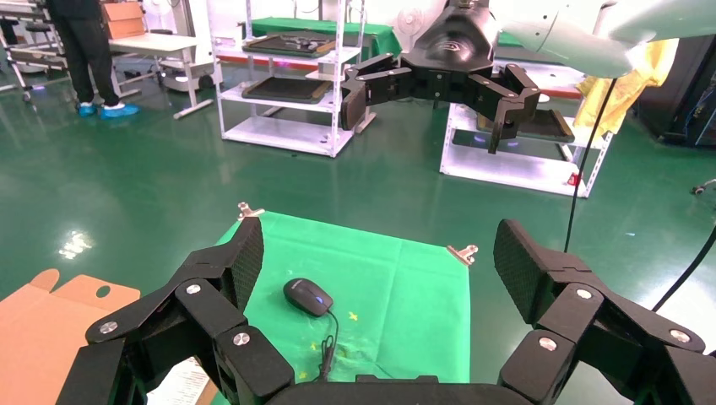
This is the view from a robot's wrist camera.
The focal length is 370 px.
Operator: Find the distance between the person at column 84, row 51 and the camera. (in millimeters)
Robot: 3094 mm from the camera.
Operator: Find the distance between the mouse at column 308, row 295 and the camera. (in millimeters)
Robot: 723 mm from the camera.
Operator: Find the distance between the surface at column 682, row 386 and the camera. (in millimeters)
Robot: 78 mm from the camera.
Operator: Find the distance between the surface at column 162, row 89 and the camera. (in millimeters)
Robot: 4074 mm from the camera.
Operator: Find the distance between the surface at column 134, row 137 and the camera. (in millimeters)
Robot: 3012 mm from the camera.
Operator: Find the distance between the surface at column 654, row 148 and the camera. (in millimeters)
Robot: 3393 mm from the camera.
